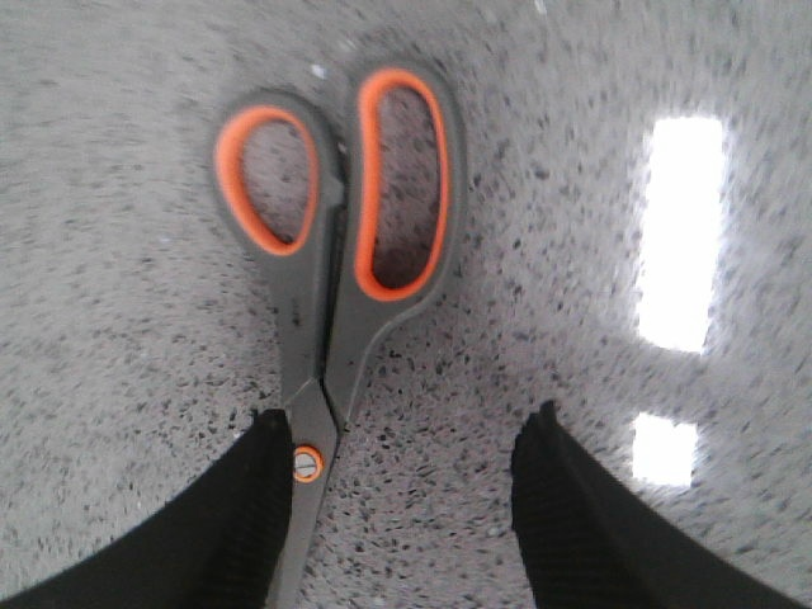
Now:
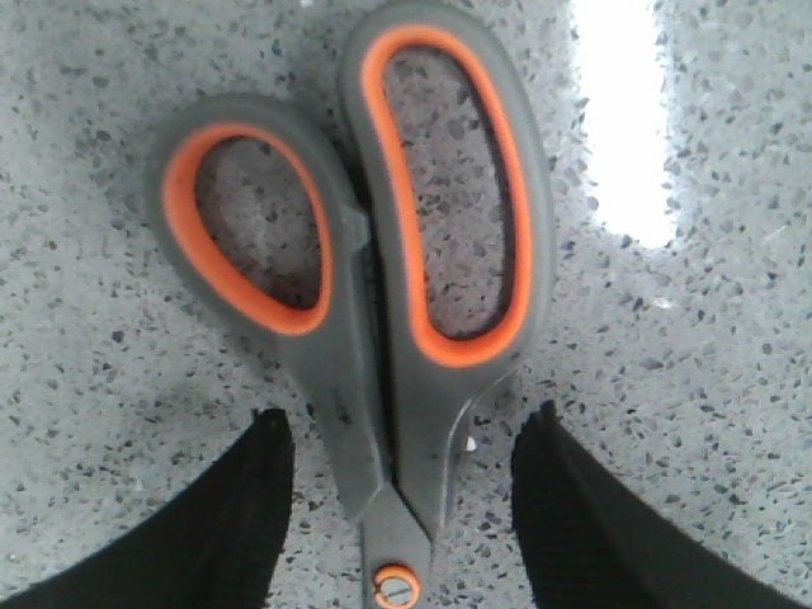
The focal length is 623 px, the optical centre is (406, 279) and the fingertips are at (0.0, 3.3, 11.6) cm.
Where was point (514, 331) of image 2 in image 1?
[422, 283]
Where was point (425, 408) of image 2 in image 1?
[352, 326]
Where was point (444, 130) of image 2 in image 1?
[411, 144]
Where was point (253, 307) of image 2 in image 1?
[255, 234]
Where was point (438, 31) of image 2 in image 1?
[416, 78]
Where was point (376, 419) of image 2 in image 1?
[318, 329]
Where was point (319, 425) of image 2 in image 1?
[279, 330]
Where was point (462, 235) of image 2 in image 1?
[408, 217]
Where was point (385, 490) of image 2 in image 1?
[312, 384]
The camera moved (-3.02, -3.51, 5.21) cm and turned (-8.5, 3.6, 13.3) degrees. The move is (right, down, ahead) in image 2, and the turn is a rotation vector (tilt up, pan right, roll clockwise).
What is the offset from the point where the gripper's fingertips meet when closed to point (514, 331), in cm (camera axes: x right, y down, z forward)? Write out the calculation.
In image 1: (422, 283)
Lens distortion: small
With the camera's turn undone = (422, 283) rotated by (8.5, -3.6, -13.3) degrees = (373, 191)
Shift in x = 373 - 514 = -141 px
Pixels from centre = 373 - 406 = -33 px
Depth = (focal length * move right - pixels from centre * move ahead) / shift = (623 * (-3.02) - (-33) * 5.21) / (-141) = (-1881.46 - (-171.93)) / (-141) = -1709.53 / (-141) = 12.1 cm
Right of the camera = (x - centre x) * depth / focal length = (514 - 406) * 12.1 / 623 = 2.1 cm
Down from the camera = (y - centre y) * depth / focal length = (331 - 279) * 12.1 / 623 = 1.0 cm
Offset = (right, down, depth) - fingertips = (2.1, 1.0, 12.1) - (0.0, 3.3, 11.6) = (2.1, -2.3, 0.5) cm
If I closed now, would that point be between the fingertips? no
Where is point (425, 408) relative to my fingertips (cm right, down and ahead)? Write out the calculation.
In image 1: (352, 326)
Lens distortion: small
With the camera's turn undone = (352, 326) rotated by (8.5, -3.6, -13.3) degrees = (314, 250)
Shift in y = 250 - 408 = -158 px
Pixels from centre = 250 - 279 = -29 px
Depth = (focal length * move down - pixels from centre * move ahead) / shift = (623 * (-3.51) - (-29) * 5.21) / (-158) = (-2186.73 - (-151.09)) / (-158) = -2035.64 / (-158) = 12.9 cm
Right of the camera = (x - centre x) * depth / focal length = (425 - 406) * 12.9 / 623 = 0.4 cm
Down from the camera = (y - centre y) * depth / focal length = (408 - 279) * 12.9 / 623 = 2.7 cm
Offset = (right, down, depth) - fingertips = (0.4, 2.7, 12.9) - (0.0, 3.3, 11.6) = (0.4, -0.6, 1.3) cm
If I closed now, would that point be between the fingertips? maybe
